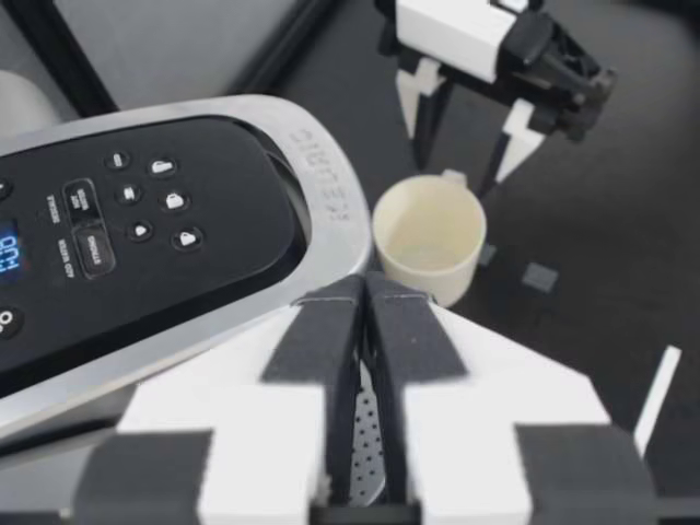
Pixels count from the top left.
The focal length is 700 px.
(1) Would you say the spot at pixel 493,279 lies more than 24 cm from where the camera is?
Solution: yes
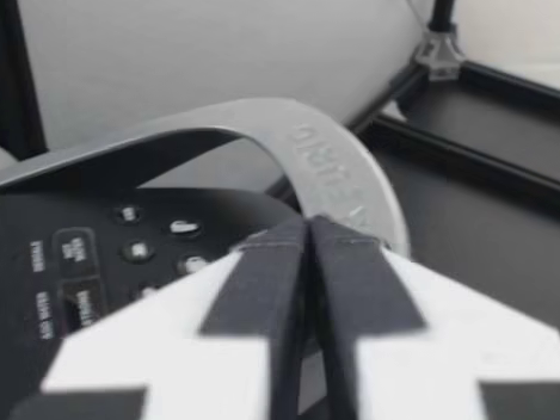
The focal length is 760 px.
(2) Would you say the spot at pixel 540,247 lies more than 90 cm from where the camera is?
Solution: no
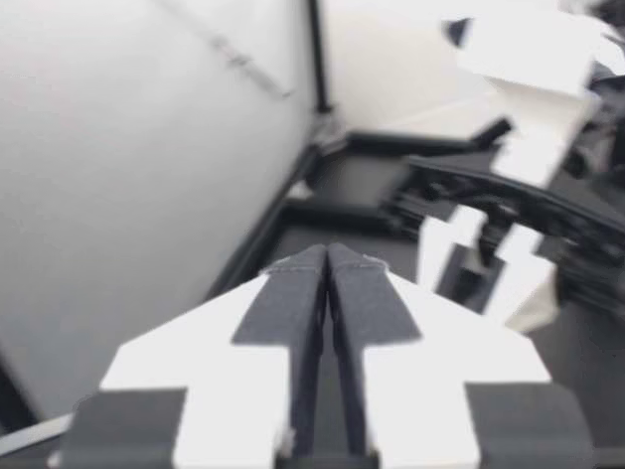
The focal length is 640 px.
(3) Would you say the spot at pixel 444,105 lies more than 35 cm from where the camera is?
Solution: yes
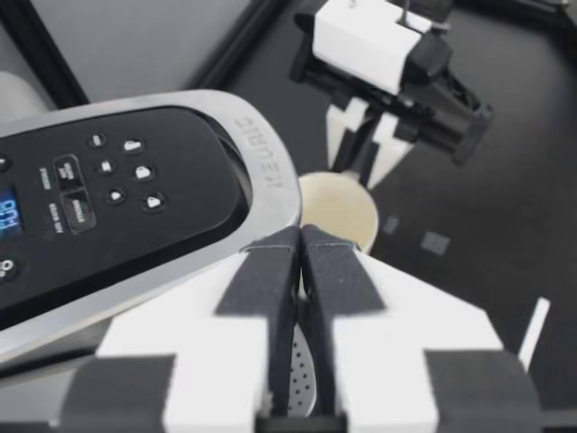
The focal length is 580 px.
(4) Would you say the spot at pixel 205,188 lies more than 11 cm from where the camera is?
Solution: yes
